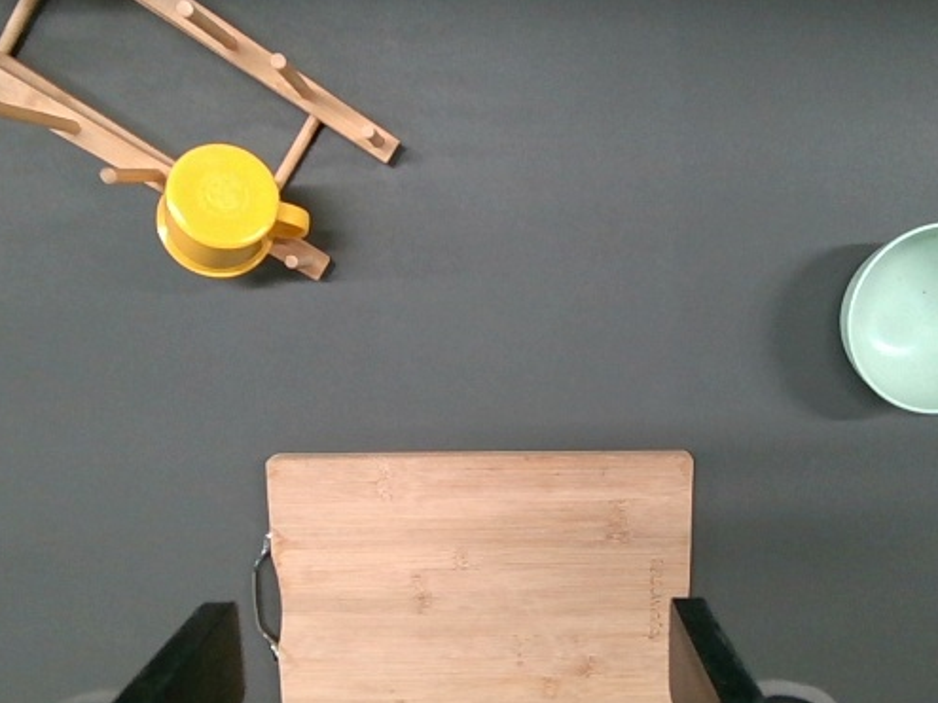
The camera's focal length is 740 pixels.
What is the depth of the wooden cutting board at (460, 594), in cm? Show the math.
Real size ≈ 32.4 cm
Endpoints: (282, 596), (687, 593)
Size in the image = √((687 - 282)² + (596 - 593)²) = 405 px
Depth = focal length · real size / size in the image = 740 · 32.4 / 405 = 59.2 cm
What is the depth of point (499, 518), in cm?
57.4
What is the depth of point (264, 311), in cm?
56.4
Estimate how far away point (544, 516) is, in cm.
57.2
